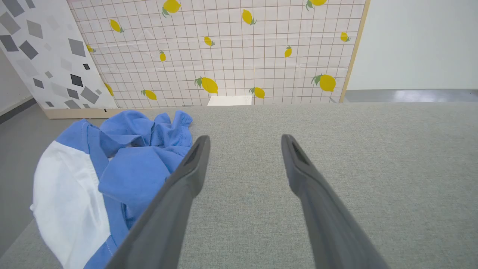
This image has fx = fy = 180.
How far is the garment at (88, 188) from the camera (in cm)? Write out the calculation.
Physical span ≈ 19.9 cm
Opposite edges: (48, 245), (143, 114)
Apparent span = sqrt((143 - 48)^2 + (245 - 114)^2) = 162 px
Distance = focal length * physical span / apparent span = 180 * 19.9 / 162 = 22.1 cm
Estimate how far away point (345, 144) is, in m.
0.309
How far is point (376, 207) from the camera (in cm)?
21.8
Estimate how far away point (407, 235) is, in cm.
19.1
